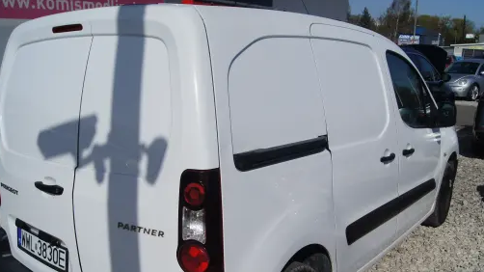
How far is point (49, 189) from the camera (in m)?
2.177
